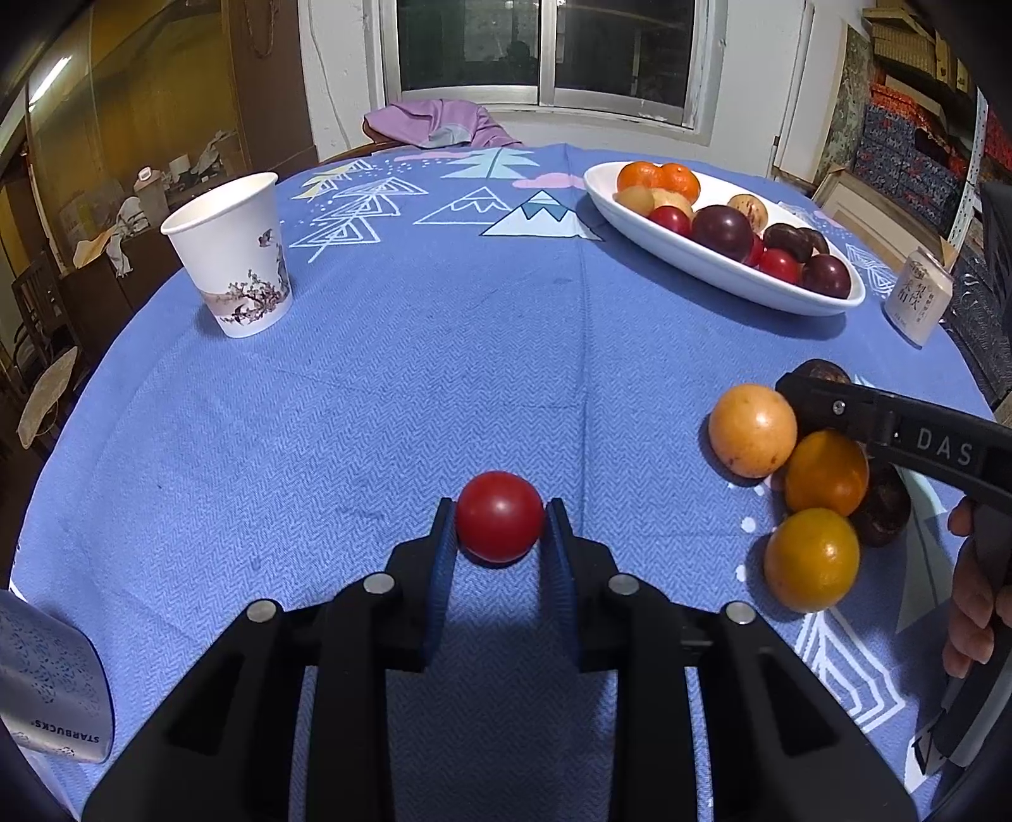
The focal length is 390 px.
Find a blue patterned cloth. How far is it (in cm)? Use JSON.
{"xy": [443, 355], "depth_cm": 17.8}
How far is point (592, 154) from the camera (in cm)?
41.7
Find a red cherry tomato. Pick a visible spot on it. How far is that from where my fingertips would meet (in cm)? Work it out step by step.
Where the fingertips would meet: pixel (499, 518), depth: about 13.1 cm
Red cherry tomato: pixel (500, 517), depth: about 10.8 cm
Forward = object depth - fingertip depth = 10.8 - 13.1 = -2.3 cm
Right of the fingertips: about 0.0 cm
Down from the fingertips: about -0.6 cm
Distance = sqrt(forward^2 + right^2 + down^2) = sqrt((-2.3)^2 + 0.0^2 + (-0.6)^2) = 2.4 cm
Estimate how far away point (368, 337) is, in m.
0.188
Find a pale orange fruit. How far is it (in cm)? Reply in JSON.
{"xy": [751, 430], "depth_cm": 12.4}
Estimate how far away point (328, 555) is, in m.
0.117
